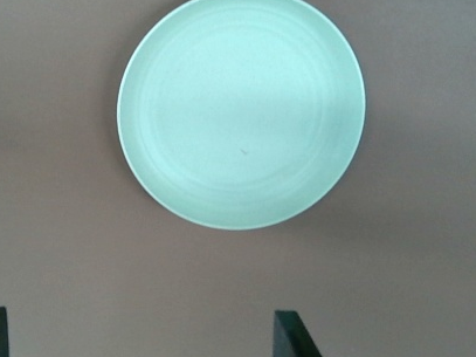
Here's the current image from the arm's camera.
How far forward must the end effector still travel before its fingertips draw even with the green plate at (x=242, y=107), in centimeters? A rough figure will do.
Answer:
27 cm
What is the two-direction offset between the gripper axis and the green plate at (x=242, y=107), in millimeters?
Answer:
right 77 mm; up 74 mm
